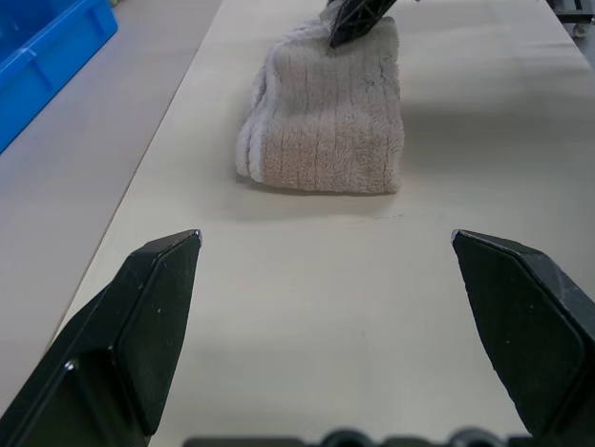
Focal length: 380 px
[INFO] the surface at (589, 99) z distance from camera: 11.3 inches
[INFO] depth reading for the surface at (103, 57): 18.5 inches
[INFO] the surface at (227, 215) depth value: 10.1 inches
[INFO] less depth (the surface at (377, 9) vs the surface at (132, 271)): the surface at (132, 271)
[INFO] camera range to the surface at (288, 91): 10.9 inches
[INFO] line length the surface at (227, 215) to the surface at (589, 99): 11.4 inches
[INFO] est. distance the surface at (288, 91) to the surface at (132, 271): 9.2 inches
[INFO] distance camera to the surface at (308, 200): 9.9 inches
